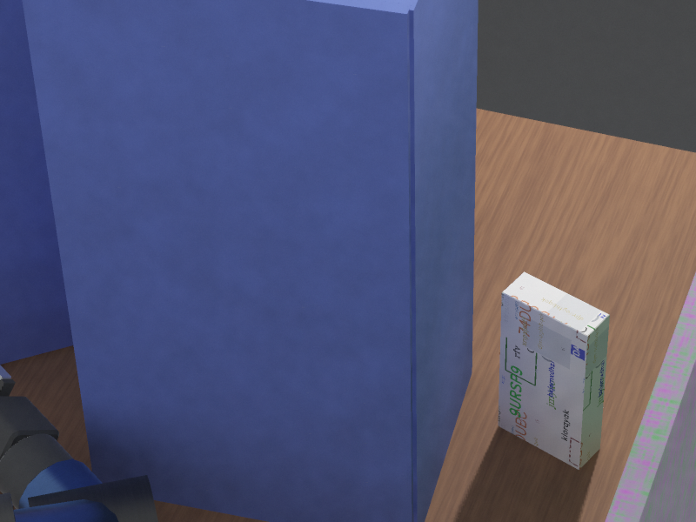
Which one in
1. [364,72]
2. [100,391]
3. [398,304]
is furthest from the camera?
[100,391]

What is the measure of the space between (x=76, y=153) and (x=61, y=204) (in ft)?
0.207

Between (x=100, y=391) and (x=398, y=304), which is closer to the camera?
(x=398, y=304)

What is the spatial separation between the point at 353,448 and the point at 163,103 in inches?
15.47

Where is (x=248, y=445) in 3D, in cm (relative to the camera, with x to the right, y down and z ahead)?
(-9.0, 16.6, 206.8)

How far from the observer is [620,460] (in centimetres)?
217.8

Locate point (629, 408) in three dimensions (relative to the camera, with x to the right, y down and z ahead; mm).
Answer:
(274, 143, 2228)

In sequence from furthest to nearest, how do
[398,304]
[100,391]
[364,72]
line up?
1. [100,391]
2. [398,304]
3. [364,72]

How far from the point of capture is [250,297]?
1.939 meters

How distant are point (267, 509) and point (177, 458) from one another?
0.317 feet

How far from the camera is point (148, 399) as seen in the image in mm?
2062

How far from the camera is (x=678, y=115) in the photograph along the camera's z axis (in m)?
3.636

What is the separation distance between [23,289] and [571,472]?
560mm

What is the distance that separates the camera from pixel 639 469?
4.775 ft

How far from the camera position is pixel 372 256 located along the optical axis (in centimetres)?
187.0

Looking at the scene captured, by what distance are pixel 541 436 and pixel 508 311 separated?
0.145 m

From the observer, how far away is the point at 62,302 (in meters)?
2.266

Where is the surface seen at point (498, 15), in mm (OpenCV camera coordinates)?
(253, -413, 3844)

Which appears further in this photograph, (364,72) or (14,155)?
(14,155)

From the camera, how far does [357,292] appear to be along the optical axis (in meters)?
1.902

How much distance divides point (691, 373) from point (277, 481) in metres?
0.654

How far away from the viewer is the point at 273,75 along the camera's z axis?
1769 millimetres
